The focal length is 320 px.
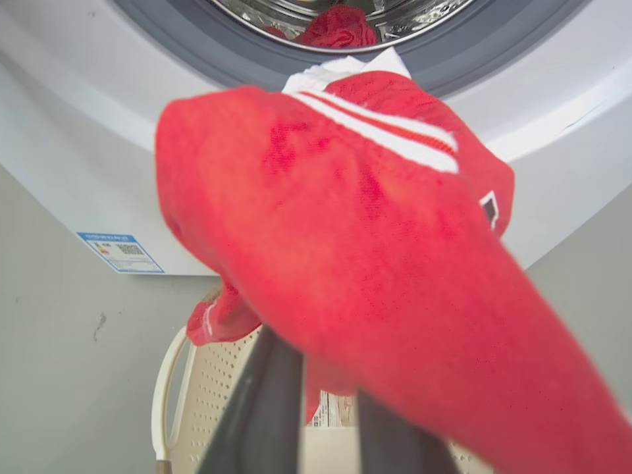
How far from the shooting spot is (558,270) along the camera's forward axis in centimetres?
53.4

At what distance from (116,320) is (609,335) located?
754 millimetres

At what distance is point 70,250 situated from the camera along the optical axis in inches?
21.58

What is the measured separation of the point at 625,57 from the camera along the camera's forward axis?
0.671 ft

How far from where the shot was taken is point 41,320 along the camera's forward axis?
493mm

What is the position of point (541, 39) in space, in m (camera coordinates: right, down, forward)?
(0.155, -0.137, 0.205)

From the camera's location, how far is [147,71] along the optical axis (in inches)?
9.61

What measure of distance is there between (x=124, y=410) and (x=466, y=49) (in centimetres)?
53.9

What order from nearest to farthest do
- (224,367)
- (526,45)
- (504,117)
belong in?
(526,45), (504,117), (224,367)

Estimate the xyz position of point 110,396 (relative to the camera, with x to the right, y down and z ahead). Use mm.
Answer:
(-267, 207, 434)

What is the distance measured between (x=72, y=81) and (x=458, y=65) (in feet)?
0.944

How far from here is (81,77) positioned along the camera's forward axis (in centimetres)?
24.7

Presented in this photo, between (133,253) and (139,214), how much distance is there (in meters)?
0.105

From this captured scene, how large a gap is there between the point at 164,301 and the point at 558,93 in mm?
541

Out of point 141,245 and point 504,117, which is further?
point 141,245

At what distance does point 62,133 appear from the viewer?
27.3cm

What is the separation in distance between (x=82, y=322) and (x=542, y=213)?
2.052ft

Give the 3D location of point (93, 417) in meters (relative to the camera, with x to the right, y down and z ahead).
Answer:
(-0.281, 0.228, 0.420)

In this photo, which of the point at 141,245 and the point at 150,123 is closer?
the point at 150,123

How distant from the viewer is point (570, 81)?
8.95 inches

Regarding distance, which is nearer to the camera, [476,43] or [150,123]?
[476,43]

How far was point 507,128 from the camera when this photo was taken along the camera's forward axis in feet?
0.870

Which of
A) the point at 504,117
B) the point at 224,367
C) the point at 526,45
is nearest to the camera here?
the point at 526,45
